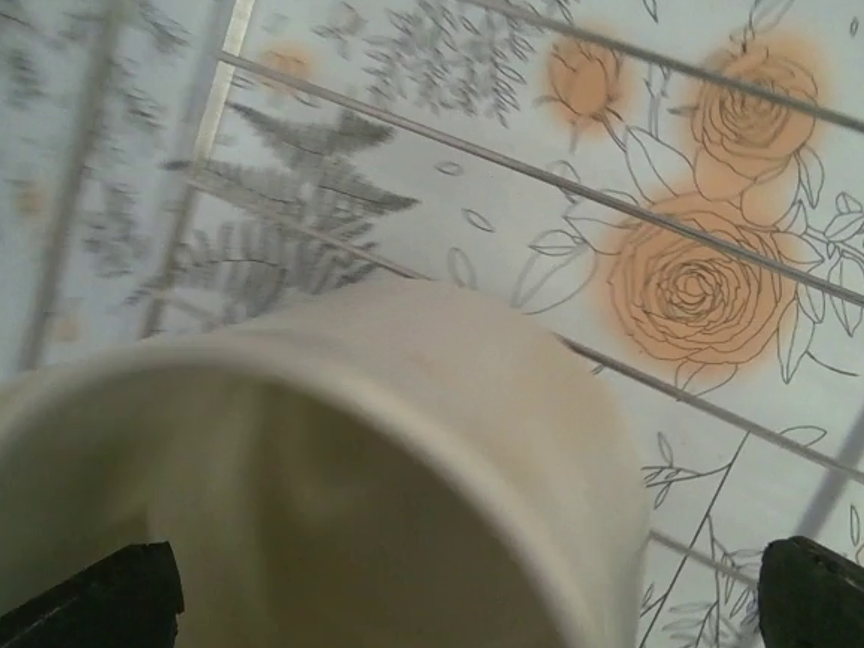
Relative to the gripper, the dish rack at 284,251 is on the left.
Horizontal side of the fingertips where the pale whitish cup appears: left
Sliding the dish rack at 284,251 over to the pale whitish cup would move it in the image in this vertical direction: down.
